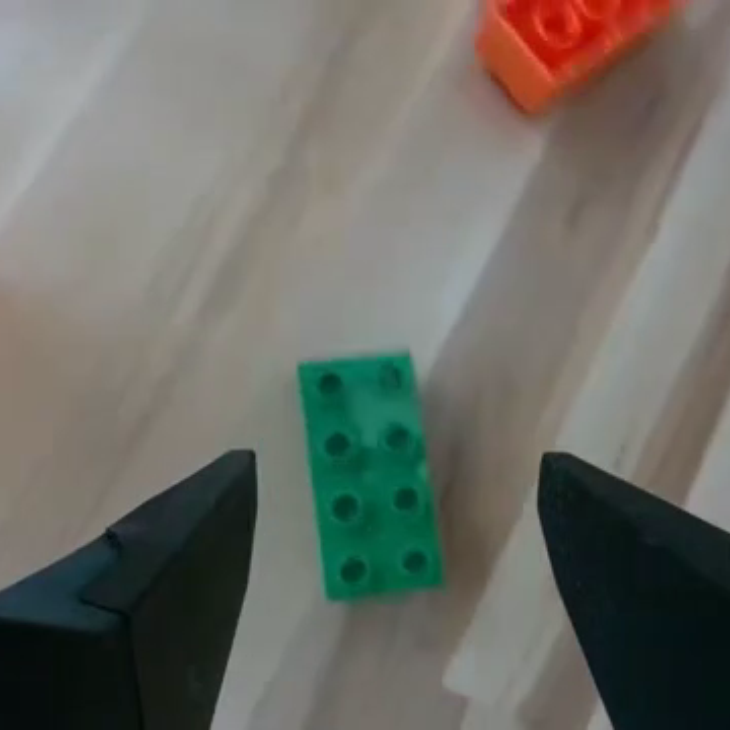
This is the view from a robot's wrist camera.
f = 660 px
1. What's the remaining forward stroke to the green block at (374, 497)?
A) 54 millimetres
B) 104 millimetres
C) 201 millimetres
A
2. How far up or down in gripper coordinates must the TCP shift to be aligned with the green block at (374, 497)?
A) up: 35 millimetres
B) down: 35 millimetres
B
